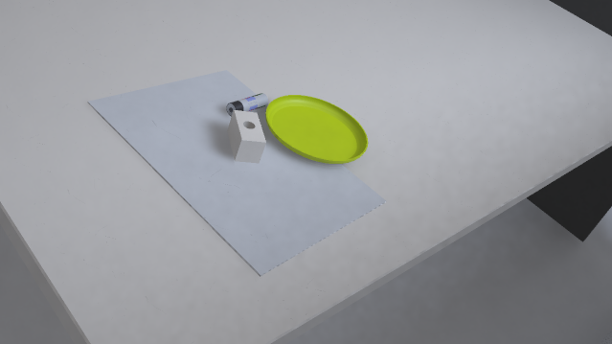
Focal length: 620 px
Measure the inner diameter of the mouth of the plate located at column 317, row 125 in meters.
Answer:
~0.159 meters
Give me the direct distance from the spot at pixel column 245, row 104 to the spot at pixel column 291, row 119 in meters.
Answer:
~0.079 meters
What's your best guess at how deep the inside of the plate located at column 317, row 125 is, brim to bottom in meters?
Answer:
~0.013 meters
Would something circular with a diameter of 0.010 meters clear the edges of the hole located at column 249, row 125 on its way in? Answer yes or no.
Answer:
yes
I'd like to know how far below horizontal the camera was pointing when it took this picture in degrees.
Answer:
~36°
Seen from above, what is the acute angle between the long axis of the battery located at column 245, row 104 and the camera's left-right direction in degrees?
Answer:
~49°
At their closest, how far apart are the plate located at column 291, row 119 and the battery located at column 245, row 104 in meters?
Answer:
~0.006 meters
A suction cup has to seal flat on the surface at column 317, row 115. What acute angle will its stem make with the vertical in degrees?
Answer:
~0°
